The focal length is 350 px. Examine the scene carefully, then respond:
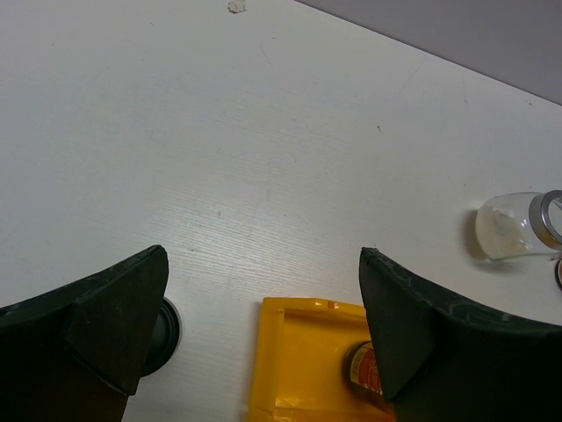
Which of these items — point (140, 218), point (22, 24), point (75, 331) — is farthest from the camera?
point (22, 24)

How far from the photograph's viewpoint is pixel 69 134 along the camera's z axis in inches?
15.23

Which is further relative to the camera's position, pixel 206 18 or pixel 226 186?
pixel 206 18

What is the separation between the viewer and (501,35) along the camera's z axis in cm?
50.2

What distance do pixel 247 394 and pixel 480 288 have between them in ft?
1.092

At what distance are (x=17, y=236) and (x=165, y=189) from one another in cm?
15.4

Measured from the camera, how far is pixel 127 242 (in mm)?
371

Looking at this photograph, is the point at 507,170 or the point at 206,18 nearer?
the point at 206,18

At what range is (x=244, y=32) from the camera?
1.571 feet

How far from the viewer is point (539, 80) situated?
559 millimetres

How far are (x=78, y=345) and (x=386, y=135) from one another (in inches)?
18.80

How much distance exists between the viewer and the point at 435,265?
1.479 feet

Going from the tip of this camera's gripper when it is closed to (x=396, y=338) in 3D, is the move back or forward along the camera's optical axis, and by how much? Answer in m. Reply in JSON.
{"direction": "back", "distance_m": 0.047}

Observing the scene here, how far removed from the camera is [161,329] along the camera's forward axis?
0.257 meters

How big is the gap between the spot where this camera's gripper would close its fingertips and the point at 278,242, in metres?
0.261

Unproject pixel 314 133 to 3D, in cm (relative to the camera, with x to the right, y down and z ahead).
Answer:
(5.4, -10.9, 46.2)

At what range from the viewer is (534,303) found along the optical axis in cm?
47.1

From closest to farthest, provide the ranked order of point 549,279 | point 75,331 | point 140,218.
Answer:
point 75,331
point 140,218
point 549,279

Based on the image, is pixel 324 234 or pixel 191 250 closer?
pixel 191 250

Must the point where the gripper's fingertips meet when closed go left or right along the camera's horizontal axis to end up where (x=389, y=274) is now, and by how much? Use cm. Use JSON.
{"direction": "right", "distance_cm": 4.2}

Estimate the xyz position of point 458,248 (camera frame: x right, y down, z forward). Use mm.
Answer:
(251, 46, 467)

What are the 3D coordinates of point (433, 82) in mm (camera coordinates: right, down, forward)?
(250, -207, 537)

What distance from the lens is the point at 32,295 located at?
1.105 feet

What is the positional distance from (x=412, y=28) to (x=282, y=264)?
41.4cm

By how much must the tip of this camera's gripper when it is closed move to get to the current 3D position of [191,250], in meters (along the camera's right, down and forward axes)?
(-0.087, 0.023, 0.235)

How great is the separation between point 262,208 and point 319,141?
0.124 meters

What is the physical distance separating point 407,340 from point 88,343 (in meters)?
0.084
